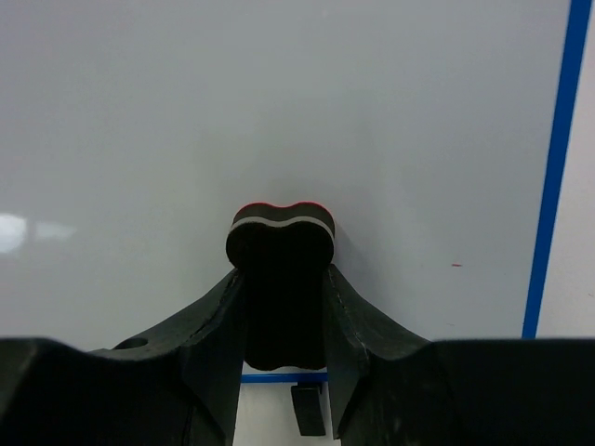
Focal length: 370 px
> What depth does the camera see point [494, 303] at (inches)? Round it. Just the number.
6
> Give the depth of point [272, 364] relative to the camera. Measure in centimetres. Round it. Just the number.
15
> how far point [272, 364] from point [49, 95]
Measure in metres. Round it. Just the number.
0.13
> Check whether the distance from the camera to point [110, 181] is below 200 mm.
yes
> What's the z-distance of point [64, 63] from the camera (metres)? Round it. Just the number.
0.13
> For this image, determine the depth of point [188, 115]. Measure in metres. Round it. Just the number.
0.14
